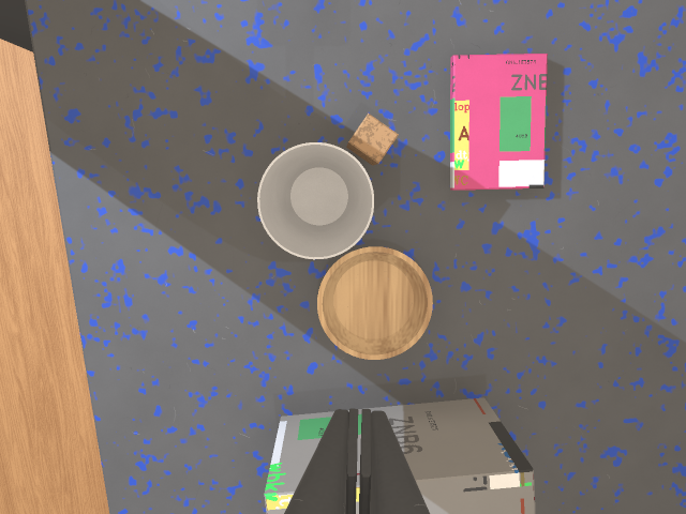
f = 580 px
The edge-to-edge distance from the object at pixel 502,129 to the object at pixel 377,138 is 37 millimeters.
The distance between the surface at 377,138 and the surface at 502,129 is 88 millimeters.
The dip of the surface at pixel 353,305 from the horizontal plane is 0°.
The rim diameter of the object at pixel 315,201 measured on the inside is 55 millimeters.
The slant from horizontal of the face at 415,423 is 90°.
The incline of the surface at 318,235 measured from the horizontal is 79°.
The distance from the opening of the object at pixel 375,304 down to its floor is 11 millimeters.
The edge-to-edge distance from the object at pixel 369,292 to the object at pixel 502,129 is 48 millimeters.
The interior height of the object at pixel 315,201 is 73 millimeters.
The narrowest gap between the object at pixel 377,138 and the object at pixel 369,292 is 48 millimeters.
